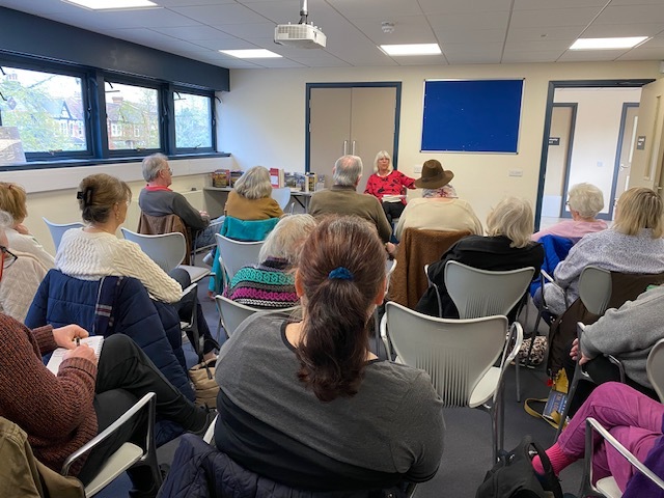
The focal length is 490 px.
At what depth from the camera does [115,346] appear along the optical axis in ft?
5.44

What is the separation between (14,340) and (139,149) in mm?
5238

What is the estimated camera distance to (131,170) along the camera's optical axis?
5.46 meters

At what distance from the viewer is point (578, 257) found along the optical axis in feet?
8.46

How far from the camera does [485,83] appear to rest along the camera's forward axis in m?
6.36

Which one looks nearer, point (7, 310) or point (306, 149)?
point (7, 310)

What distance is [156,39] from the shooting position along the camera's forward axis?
17.1ft

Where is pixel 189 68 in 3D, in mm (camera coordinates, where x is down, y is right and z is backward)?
(-2377, -1884, -6445)

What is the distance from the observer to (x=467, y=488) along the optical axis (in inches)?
80.7

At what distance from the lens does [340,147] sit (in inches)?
281

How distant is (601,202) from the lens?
3.13 m

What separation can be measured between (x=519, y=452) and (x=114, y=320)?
1.49 metres

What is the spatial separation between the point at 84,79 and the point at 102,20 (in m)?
0.93

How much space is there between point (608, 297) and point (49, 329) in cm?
242

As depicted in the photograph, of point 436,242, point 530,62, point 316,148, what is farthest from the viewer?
point 316,148

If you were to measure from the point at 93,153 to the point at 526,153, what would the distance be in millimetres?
5232

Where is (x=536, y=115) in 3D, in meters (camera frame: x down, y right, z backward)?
(-1.71, 2.64, -6.28)

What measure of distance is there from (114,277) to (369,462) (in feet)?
4.28

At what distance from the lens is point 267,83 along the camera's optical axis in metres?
7.32

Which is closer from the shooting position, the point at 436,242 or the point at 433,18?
the point at 436,242

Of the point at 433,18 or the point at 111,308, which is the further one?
the point at 433,18

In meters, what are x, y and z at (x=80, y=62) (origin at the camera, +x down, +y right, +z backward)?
(-1.81, -2.45, -4.75)

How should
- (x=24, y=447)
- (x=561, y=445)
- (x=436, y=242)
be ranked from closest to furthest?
(x=24, y=447), (x=561, y=445), (x=436, y=242)
